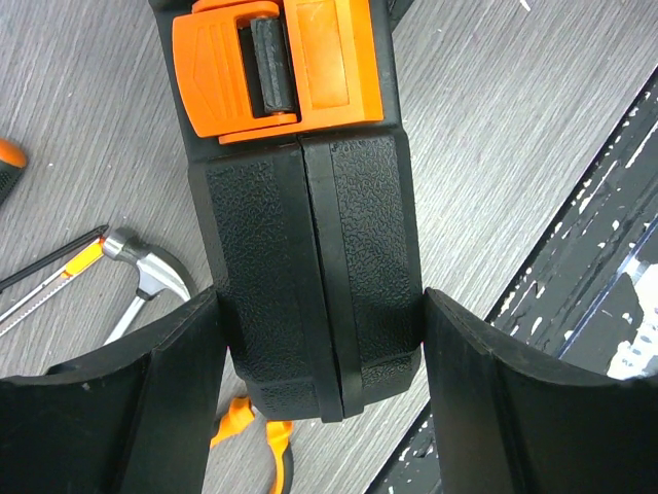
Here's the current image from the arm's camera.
The z-distance from the camera to the surface at (129, 78) is 0.24 metres.
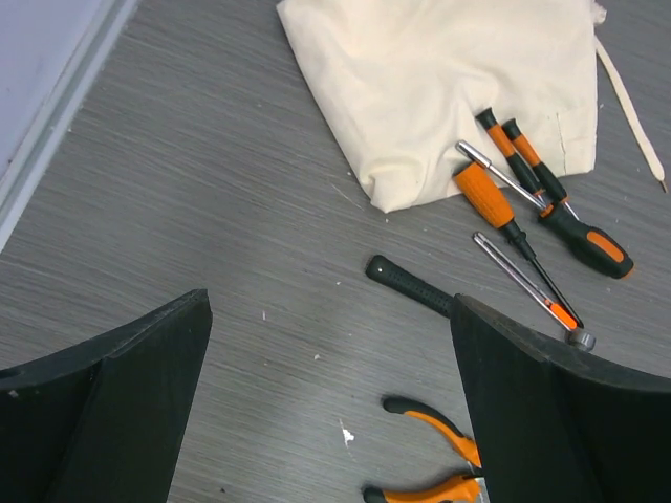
The z-distance from the camera to the surface at (296, 399) is 0.34 metres.
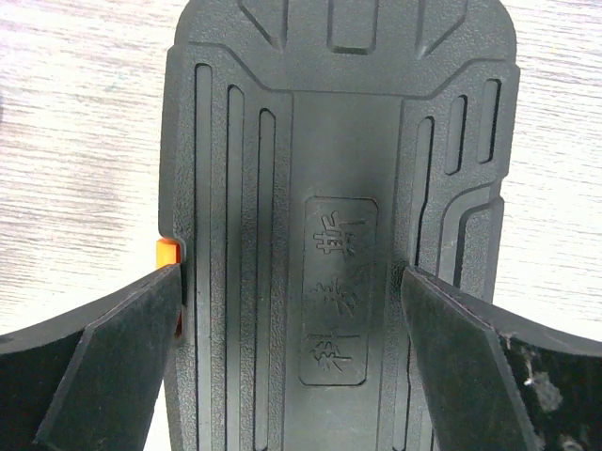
The z-distance from the camera to the surface at (471, 203) is 0.14 metres.
